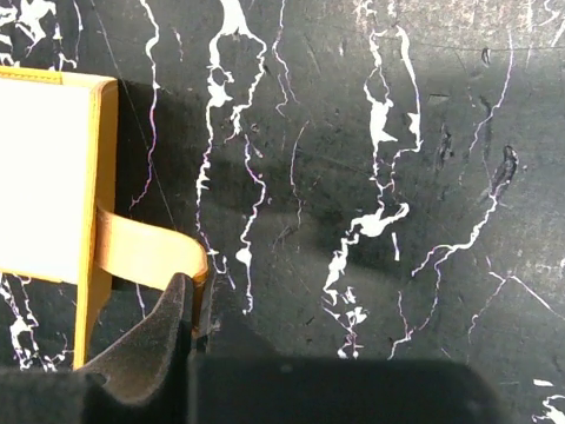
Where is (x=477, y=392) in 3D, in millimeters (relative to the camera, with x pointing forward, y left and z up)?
(34, -12, -12)

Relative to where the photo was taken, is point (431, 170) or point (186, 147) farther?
point (186, 147)

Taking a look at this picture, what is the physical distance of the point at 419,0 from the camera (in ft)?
0.59

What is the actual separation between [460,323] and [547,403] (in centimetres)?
4.3

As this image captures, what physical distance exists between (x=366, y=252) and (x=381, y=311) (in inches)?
1.00

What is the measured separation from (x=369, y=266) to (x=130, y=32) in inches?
5.50

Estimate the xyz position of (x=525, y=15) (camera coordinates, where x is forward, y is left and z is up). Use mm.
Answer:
(174, -78, 63)

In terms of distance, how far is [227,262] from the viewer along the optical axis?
22.6 centimetres

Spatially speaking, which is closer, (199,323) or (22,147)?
(199,323)

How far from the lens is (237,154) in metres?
0.21

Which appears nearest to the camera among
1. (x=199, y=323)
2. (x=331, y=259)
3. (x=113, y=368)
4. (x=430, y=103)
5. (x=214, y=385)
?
(x=214, y=385)

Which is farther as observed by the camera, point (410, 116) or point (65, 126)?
point (65, 126)

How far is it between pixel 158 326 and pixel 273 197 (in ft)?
0.39

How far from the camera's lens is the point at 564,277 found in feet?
0.62

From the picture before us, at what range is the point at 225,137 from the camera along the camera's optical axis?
21.2 centimetres

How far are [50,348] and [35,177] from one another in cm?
10.4

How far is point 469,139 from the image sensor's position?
18.7 cm

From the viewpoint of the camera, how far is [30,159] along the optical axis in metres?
0.22

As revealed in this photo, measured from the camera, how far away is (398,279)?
20.6cm

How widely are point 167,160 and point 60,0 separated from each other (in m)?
0.09

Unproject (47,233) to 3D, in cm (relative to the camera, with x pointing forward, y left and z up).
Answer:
(23.1, 11.2, -1.0)

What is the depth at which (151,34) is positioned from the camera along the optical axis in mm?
210

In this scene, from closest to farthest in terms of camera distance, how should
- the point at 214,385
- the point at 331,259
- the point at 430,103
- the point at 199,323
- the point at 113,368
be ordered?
the point at 214,385, the point at 113,368, the point at 199,323, the point at 430,103, the point at 331,259
